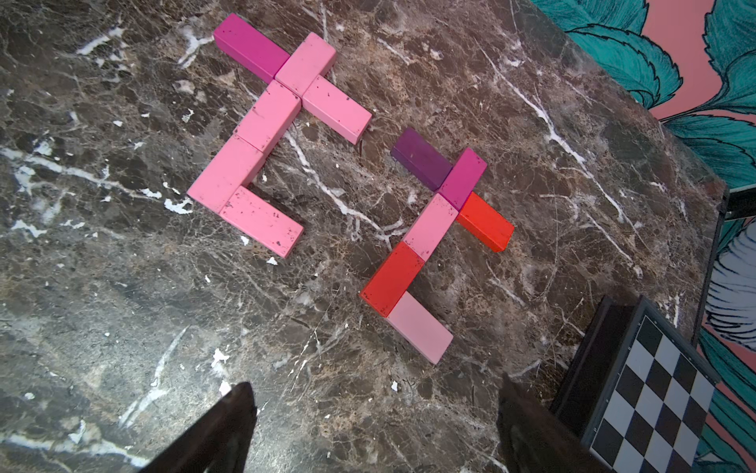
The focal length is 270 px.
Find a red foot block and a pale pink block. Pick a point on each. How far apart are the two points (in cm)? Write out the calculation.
Red foot block: at (384, 289), depth ≈ 23.7 cm
Pale pink block: at (410, 319), depth ≈ 23.8 cm
Offset in the image plane ≈ 3.4 cm
Depth offset = 23.8 - 23.7 = 0.1 cm
Total distance = sqrt(offset in the image plane^2 + depth offset^2) = sqrt(3.4^2 + 0.1^2) = 3.4 cm
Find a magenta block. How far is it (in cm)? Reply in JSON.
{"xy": [463, 178], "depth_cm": 27.3}
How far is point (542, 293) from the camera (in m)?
0.294
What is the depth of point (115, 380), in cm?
19.2
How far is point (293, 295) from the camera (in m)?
0.230
